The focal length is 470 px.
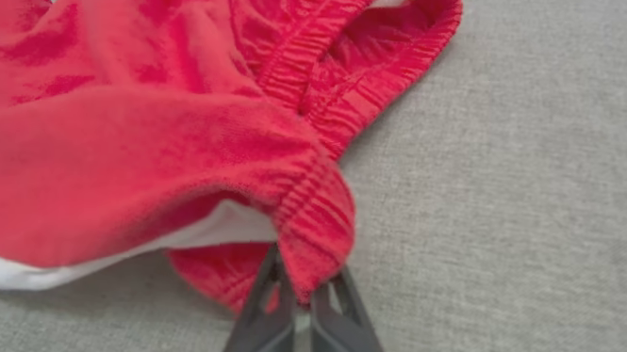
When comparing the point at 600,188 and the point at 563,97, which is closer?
the point at 600,188

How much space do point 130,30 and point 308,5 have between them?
2.46 inches

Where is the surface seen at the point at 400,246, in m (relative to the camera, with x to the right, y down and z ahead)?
(0.024, 0.020, 0.127)

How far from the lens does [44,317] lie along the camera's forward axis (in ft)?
0.410

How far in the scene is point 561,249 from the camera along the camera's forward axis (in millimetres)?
121

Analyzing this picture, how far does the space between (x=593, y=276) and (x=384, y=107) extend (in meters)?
0.084

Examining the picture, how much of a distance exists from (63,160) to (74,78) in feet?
0.185

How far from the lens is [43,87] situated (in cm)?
17.0

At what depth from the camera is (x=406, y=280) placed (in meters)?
0.119

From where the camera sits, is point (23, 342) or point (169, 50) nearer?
point (23, 342)

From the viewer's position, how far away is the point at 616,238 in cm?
12.2

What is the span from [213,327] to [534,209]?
0.096 meters

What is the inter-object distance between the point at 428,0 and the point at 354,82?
0.058 m

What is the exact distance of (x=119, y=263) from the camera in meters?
0.134

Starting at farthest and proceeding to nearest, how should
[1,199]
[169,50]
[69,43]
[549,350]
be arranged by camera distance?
[69,43]
[169,50]
[1,199]
[549,350]

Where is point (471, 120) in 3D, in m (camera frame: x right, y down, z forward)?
(0.055, -0.019, 0.163)

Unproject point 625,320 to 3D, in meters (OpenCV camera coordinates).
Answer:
(0.075, 0.034, 0.105)

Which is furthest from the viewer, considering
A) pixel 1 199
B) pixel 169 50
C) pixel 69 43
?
pixel 69 43

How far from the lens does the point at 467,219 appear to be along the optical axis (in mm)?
131

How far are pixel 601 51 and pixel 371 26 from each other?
0.093 metres

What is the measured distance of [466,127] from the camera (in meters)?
0.160

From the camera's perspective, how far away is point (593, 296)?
0.111 metres
